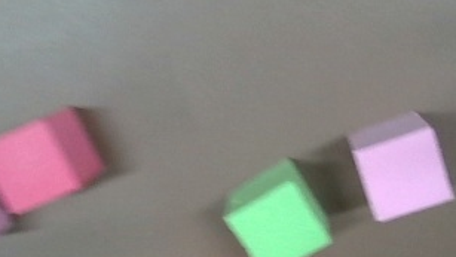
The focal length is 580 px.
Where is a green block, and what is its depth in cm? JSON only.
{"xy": [275, 216], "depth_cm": 44.6}
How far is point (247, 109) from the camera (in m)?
0.486
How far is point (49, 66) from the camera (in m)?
0.479
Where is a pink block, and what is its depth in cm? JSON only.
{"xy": [42, 162], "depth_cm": 43.7}
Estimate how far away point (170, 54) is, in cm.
47.5
